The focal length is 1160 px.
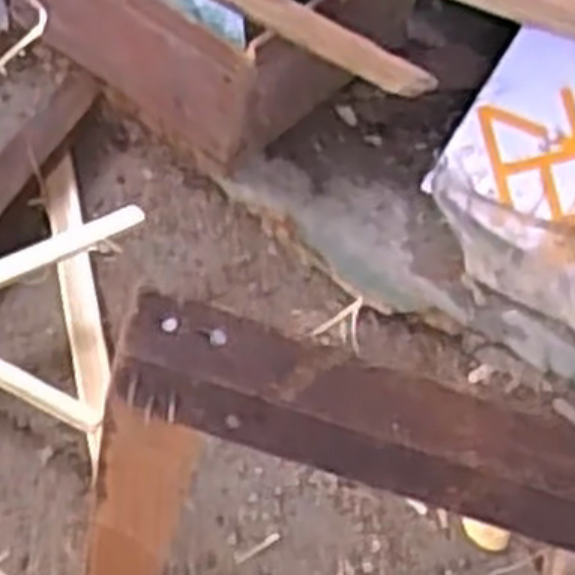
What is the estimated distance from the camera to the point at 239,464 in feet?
2.116

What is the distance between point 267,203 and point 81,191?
0.416 ft

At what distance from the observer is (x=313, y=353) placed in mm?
326

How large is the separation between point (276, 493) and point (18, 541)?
0.462ft

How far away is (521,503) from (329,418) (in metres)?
0.057

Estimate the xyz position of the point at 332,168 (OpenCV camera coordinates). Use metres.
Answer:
(0.030, -0.082, 0.803)

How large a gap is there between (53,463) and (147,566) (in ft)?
0.647

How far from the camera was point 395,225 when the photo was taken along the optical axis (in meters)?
0.793

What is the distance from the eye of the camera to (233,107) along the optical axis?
735 millimetres

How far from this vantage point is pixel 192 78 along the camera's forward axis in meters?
0.729

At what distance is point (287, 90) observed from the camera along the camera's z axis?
75.9cm

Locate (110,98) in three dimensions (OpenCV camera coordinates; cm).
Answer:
(-12.2, -13.1, 79.0)

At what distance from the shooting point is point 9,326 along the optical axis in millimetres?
685

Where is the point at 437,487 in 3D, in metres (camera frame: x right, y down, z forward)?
(0.041, 0.055, 0.333)

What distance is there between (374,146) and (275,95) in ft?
0.362

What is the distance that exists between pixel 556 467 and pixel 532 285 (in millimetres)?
466

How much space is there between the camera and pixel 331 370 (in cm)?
32.7

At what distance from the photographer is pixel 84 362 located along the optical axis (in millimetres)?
688
